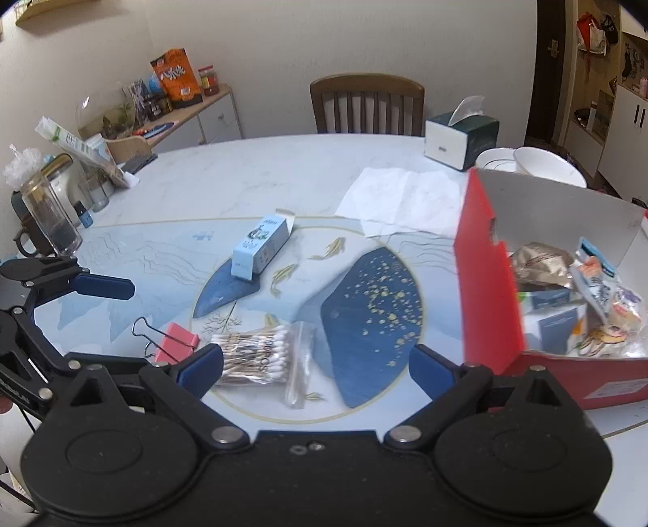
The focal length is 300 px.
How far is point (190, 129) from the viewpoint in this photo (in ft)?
2.86

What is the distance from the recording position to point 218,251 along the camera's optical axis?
379 mm

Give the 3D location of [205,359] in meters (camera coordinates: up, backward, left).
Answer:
(-0.033, -0.113, 0.045)

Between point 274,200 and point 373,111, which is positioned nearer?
point 274,200

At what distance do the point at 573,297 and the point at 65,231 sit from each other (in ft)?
2.48

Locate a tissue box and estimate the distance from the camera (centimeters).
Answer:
[462,138], 40.7 centimeters

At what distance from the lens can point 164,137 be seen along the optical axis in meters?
0.76

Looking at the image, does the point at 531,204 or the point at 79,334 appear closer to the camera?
the point at 531,204

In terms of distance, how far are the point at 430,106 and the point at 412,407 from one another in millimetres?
1179

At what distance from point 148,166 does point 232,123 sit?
0.63 m

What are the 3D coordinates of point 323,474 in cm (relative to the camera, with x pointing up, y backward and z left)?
(-3.4, -4.4, -0.1)

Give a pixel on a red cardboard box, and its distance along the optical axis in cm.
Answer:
(486, 280), 20.7 cm

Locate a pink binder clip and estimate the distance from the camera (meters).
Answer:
[176, 341], 0.267 meters

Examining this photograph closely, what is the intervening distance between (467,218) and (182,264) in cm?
34.7

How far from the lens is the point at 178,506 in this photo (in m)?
0.03

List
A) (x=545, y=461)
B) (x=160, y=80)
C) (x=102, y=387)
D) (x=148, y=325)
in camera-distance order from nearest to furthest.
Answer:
(x=545, y=461) < (x=102, y=387) < (x=148, y=325) < (x=160, y=80)

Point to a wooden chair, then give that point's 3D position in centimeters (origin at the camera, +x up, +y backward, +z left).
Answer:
(367, 103), at (69.2, -105.5, -19.6)

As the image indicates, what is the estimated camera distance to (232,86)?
1076mm

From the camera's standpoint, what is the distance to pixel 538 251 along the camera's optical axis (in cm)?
24.1

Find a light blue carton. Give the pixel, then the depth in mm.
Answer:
(261,245), 326 mm

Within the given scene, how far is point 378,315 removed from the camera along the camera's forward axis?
0.29 metres

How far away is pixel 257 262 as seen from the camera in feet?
1.08
